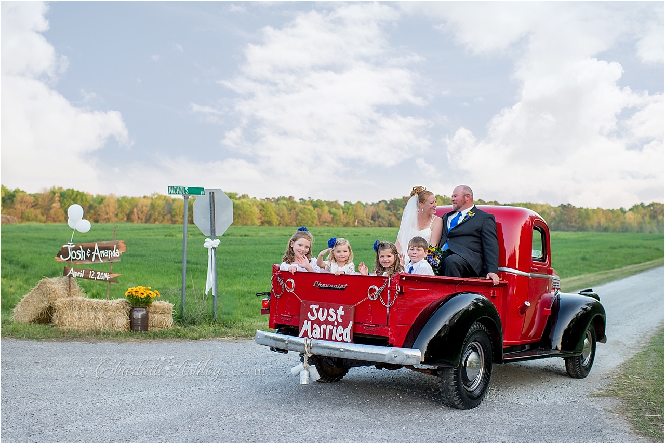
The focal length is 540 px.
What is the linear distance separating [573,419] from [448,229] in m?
2.32

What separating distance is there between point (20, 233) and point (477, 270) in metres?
32.4

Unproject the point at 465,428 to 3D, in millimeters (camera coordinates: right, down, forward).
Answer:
(1119, 1732, 4516)

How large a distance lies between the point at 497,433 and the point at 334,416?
4.50 feet

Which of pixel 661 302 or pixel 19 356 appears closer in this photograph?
pixel 19 356

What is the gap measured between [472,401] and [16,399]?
4.31m

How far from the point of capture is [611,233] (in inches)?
2388

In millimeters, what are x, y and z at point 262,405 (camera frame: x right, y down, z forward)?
(-649, 1707, 4992)

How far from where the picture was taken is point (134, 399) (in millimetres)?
5133

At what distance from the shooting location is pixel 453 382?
486 centimetres

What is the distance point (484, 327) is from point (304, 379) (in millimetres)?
1822

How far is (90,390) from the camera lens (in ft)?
17.9

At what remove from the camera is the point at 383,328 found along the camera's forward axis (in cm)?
464

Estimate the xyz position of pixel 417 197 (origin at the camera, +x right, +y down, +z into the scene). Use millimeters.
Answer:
(1014, -292, 6422)

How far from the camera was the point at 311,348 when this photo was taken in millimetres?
4789

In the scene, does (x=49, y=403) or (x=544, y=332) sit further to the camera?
(x=544, y=332)

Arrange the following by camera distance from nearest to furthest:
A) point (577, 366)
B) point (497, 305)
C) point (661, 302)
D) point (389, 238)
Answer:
point (497, 305) < point (577, 366) < point (661, 302) < point (389, 238)

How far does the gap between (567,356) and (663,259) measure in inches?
1407

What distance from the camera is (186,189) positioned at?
960cm

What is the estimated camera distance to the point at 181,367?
6.53 m

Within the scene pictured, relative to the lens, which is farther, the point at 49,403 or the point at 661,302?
the point at 661,302

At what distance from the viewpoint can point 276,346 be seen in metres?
5.10

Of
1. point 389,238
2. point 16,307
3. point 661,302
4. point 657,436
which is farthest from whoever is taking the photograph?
point 389,238
